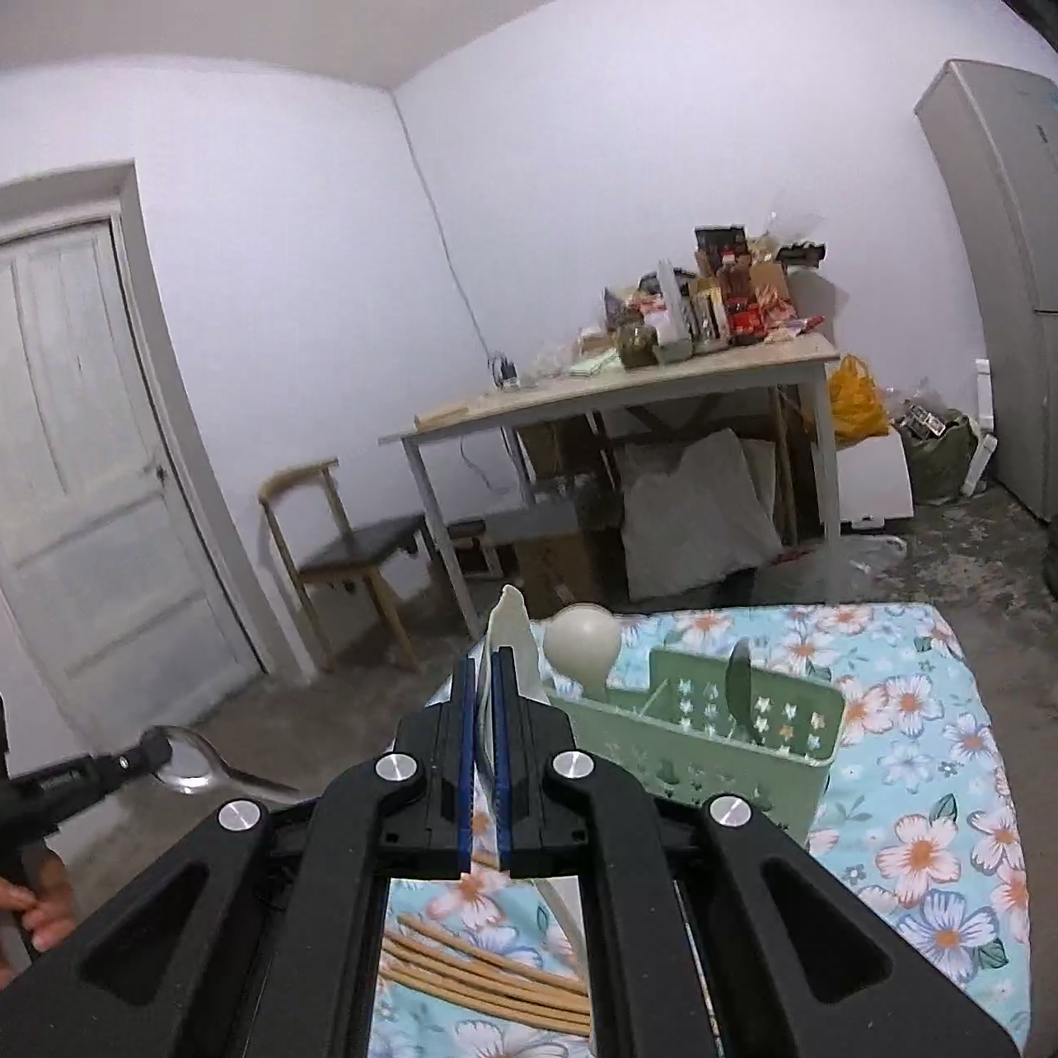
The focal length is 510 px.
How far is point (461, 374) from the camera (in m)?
2.510
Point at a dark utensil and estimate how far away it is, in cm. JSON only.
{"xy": [741, 676], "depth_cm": 24.2}
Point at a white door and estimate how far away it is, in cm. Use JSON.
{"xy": [65, 462], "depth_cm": 127.4}
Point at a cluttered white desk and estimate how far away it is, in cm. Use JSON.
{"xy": [617, 388], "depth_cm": 102.3}
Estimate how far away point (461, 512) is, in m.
2.400
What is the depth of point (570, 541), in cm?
147.1
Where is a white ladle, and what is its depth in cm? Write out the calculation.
Position in the image: (584, 639)
Opposite edges: (566, 677), (595, 605)
Size in pixels = sqrt((595 - 566)^2 + (677 - 605)^2) = 78 px
Actual size ≈ 5.7 cm
Distance = focal length * actual size / size in pixels = 510 * 5.7 / 78 = 37.3 cm
